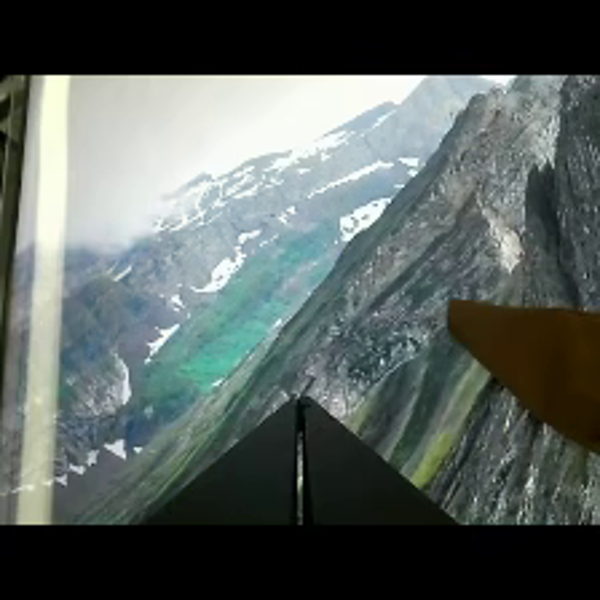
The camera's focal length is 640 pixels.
(1) I'd like the distance from the camera to the point at (196, 113). Reply in plain English.
Solution: Depth: 74.0 cm.
(2) Tell me the distance from the camera to the point at (483, 148). Reply in plain English.
Solution: Depth: 57.6 cm.
(3) Tell me how far into the scene the point at (309, 145) sits, measured from the camera. Reply in plain English.
Solution: It's 66.7 cm away.
(4) the point at (416, 129) further than 130 cm from cam
(Y/N)
Solution: N
(5) What depth would a depth sensor at the camera report for the point at (424, 111)? Reply in plain English.
Solution: Depth: 63.1 cm.
